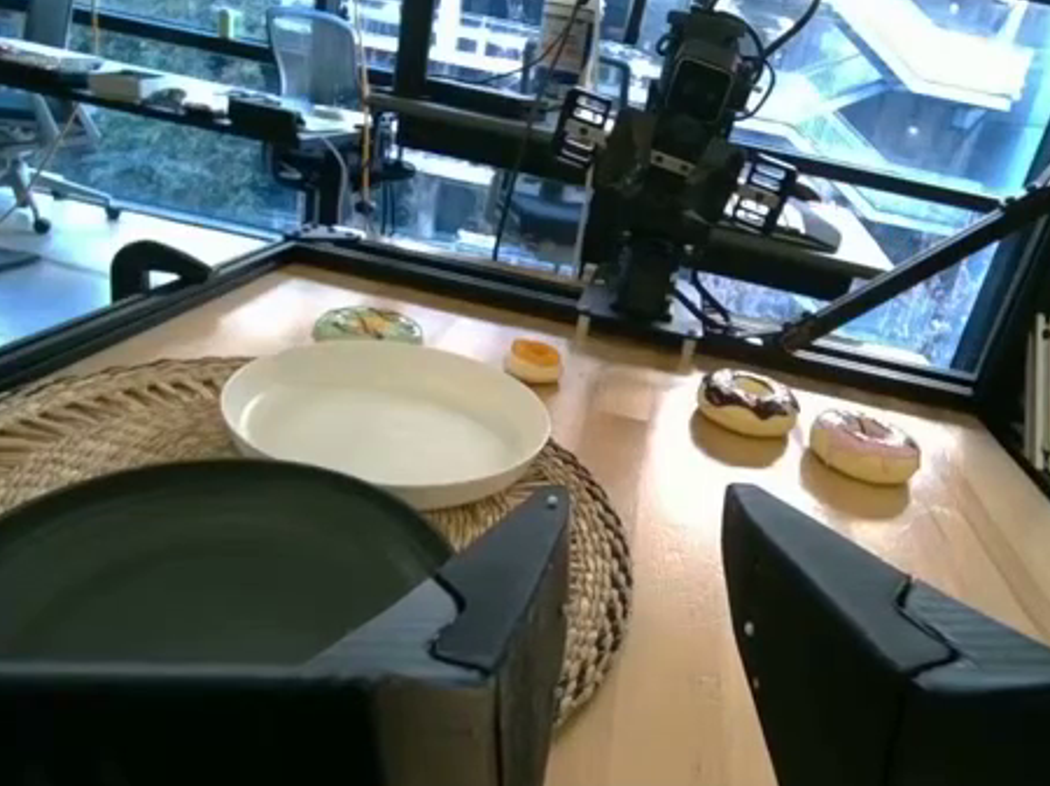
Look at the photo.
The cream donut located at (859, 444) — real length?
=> Approximately 8.0 cm.
